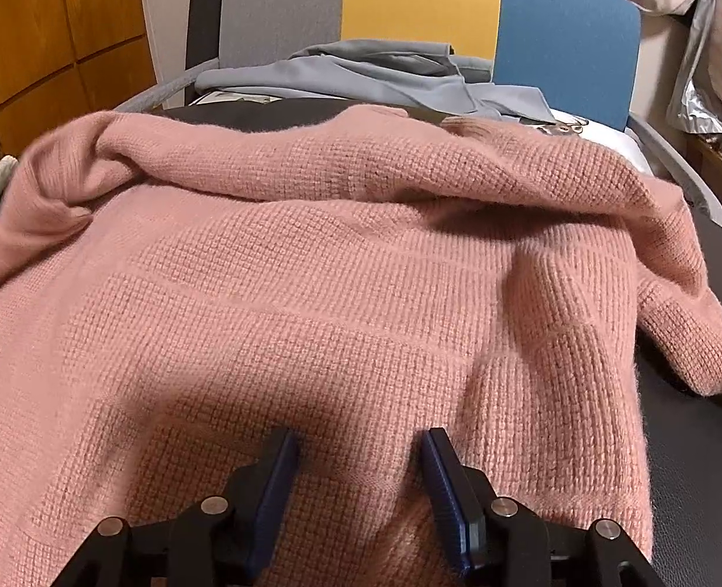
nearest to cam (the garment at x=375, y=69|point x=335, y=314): point x=335, y=314
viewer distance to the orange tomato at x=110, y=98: no orange tomato in view
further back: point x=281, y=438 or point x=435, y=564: point x=281, y=438
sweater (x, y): x=334, y=297
